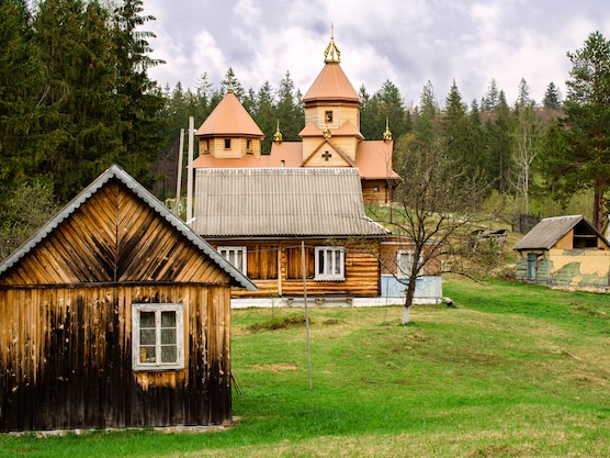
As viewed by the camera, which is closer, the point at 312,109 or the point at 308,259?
the point at 308,259

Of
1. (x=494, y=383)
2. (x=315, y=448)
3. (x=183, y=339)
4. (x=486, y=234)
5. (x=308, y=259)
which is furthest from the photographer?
(x=486, y=234)

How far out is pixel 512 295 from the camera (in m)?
39.6

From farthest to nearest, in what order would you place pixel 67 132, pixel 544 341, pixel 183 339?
pixel 67 132
pixel 544 341
pixel 183 339

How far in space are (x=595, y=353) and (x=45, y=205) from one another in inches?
900

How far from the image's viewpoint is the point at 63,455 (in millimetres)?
13732

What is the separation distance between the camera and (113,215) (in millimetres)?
16005

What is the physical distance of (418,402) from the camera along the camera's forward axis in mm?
18043

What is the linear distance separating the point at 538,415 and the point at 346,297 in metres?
18.3

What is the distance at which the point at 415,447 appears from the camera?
512 inches

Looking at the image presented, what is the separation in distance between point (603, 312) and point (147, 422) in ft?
82.9

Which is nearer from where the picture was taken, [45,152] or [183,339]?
[183,339]

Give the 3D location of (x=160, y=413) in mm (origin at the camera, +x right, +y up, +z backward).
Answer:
(-2809, -3588, -15738)

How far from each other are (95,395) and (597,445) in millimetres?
9139

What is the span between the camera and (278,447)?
13712 mm

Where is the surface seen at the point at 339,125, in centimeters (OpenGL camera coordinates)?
(268, 799, -6259)

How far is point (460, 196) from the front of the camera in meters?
32.8

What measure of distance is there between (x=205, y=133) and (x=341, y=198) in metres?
28.9

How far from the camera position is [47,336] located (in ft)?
51.1

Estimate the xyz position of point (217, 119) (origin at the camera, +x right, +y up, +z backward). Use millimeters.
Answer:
(-6778, 8527, -62822)

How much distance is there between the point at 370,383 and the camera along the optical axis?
2025 cm

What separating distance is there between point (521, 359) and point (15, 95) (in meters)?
25.1

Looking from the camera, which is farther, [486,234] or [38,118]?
[486,234]
